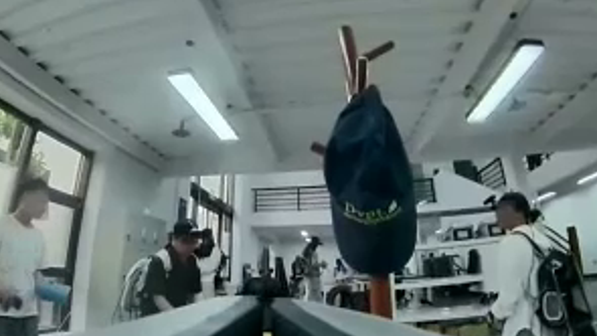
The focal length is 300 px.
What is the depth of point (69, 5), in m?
1.835
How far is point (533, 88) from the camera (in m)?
2.607
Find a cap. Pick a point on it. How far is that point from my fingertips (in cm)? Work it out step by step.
Where the fingertips would meet: at (251, 294), depth: about 10.7 cm
Cap: at (369, 183), depth: about 39.3 cm
Forward = object depth - fingertip depth = 39.3 - 10.7 = 28.6 cm
Right of the fingertips: about 13.9 cm
Down from the fingertips: about -1.1 cm
Straight-line distance = sqrt(forward^2 + right^2 + down^2) = sqrt(28.6^2 + 13.9^2 + (-1.1)^2) = 31.8 cm
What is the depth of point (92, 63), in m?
2.486
